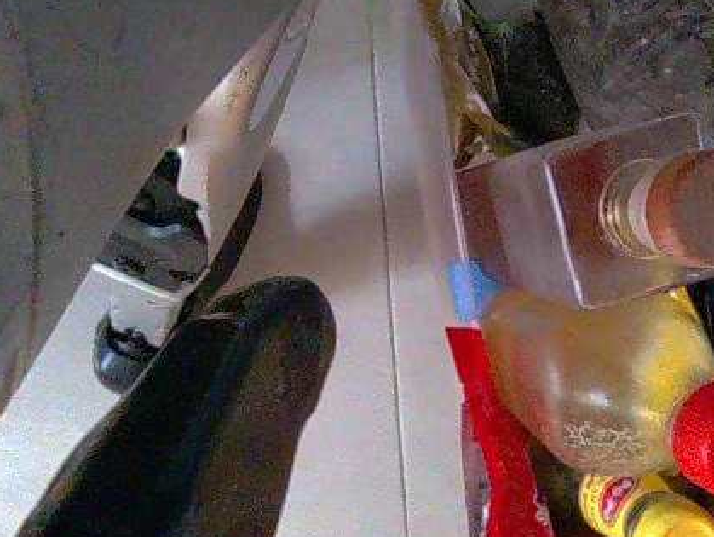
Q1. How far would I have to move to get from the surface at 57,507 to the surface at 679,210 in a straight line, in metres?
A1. approximately 0.117 metres

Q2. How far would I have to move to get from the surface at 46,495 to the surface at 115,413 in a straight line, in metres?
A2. approximately 0.009 metres

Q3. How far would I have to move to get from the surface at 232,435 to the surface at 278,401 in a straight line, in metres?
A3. approximately 0.015 metres

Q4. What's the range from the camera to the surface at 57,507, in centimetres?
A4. approximately 6.5 centimetres

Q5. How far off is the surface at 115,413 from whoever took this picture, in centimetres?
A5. approximately 7.4 centimetres

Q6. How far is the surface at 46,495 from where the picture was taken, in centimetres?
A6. approximately 6.9 centimetres

